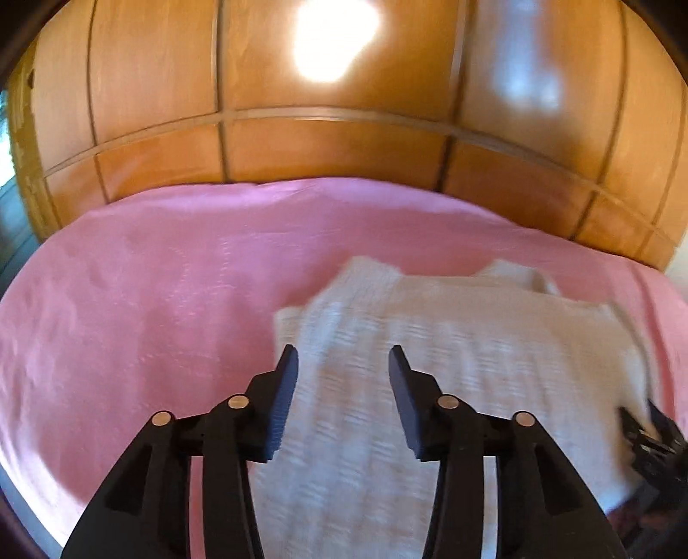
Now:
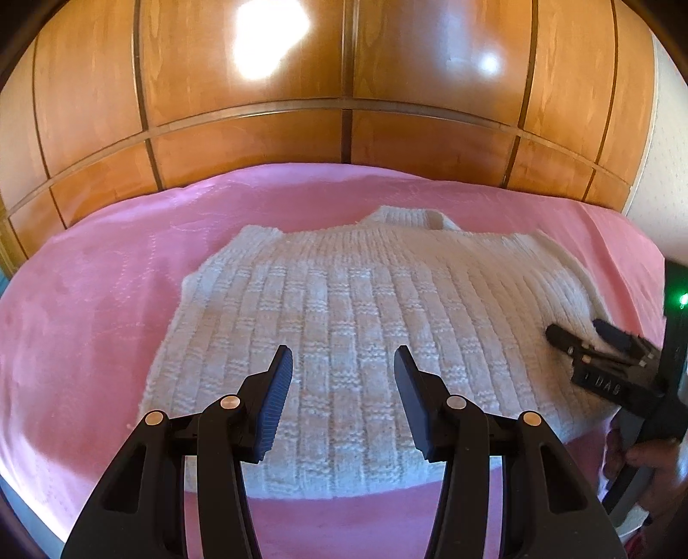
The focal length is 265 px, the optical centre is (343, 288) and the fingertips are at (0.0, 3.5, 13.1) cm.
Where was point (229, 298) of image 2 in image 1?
[358, 357]
